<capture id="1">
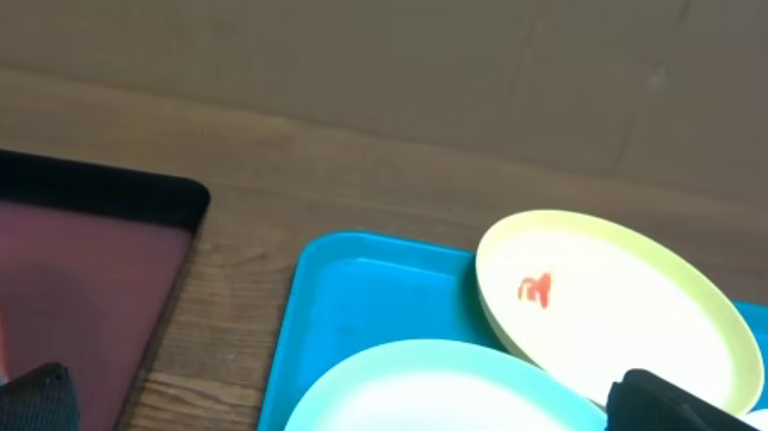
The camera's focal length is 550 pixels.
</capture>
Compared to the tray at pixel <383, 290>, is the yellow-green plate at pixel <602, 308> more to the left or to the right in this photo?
Right
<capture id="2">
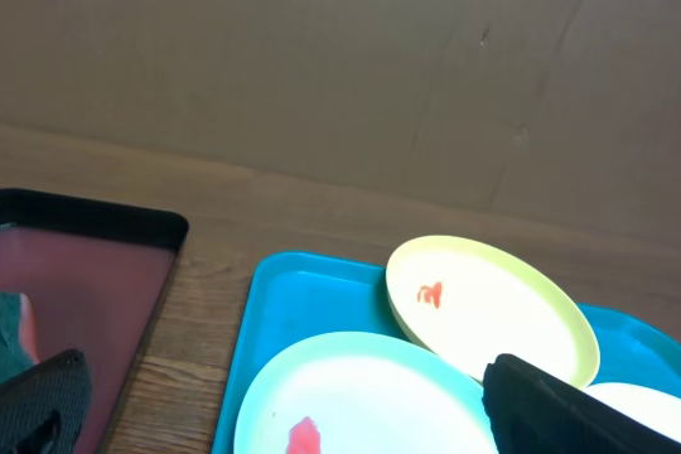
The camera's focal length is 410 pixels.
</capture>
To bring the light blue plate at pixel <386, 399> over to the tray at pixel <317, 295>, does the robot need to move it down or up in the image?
Up
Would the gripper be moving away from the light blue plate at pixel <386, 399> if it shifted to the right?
No
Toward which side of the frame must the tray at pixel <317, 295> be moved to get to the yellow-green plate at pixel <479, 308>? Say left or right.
Right
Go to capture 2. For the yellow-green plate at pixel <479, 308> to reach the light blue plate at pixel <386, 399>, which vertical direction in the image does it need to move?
Down
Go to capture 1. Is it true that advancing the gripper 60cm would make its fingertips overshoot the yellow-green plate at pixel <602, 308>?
Yes
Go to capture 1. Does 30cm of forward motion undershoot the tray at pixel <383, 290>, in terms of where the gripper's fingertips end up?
No
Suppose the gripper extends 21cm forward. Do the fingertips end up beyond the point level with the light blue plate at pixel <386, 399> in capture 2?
Yes
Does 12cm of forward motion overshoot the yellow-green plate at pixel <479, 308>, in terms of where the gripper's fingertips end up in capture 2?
No
